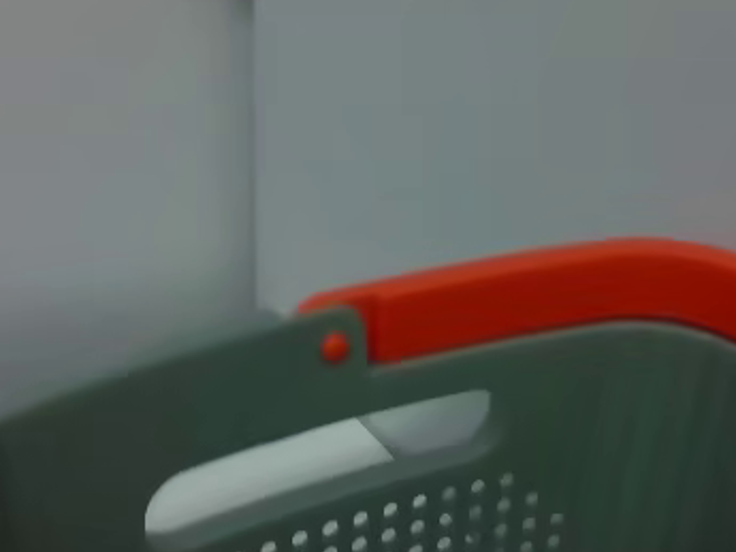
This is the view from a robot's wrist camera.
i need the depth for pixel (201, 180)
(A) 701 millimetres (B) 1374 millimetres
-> A
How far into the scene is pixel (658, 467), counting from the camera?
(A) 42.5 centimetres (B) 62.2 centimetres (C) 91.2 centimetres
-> A
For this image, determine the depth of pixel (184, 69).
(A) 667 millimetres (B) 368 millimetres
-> A
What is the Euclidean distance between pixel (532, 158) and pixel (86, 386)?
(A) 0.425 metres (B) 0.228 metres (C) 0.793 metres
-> B
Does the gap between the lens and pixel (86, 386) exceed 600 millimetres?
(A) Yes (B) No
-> B
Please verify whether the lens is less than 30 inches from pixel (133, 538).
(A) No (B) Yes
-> B
